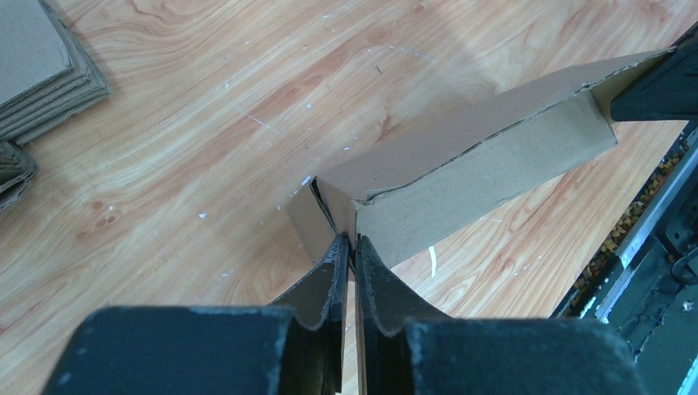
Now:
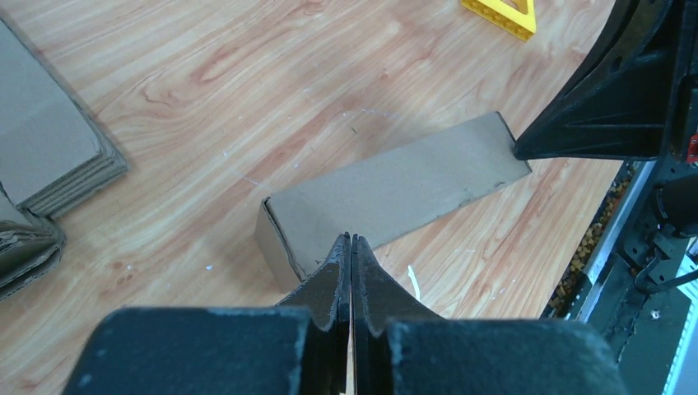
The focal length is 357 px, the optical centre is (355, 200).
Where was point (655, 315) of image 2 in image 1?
[687, 307]
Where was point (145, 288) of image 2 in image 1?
[129, 233]
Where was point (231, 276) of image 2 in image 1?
[227, 227]
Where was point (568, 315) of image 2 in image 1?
[593, 299]
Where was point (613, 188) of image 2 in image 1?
[661, 164]
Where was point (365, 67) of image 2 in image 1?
out of view
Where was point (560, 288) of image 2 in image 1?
[587, 268]
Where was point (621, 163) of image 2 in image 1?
[676, 136]
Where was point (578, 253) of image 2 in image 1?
[612, 233]
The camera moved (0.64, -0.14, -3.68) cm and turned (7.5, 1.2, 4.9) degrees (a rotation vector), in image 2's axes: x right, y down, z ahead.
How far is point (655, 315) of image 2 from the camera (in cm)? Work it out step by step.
Same point in image 1: (687, 307)
Lens distortion: small
With the camera's turn undone = (687, 307) rotated by (-7.5, -1.2, -4.9) degrees = (697, 328)
Disparity in x = 697 − 655 = 42 px
Pixels from centre = 697 − 355 = 342 px
Depth = (focal length × move right − pixels from centre × move ahead) / disparity = (357 × 0.64 − 342 × (-3.68)) / 42 = (228.48 − (-1258.56)) / 42 = 1487.04 / 42 = 35.4 cm
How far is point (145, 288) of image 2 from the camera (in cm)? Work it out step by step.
Same point in image 1: (129, 233)
Lens distortion: small
With the camera's turn undone = (129, 233) rotated by (-7.5, -1.2, -4.9) degrees = (118, 302)
Disparity in x = 118 − 145 = -27 px
Pixels from centre = 118 − 355 = -237 px
Depth = (focal length × move right − pixels from centre × move ahead) / disparity = (357 × 0.64 − (-237) × (-3.68)) / (-27) = (228.48 − 872.16) / (-27) = -643.68 / (-27) = 23.8 cm
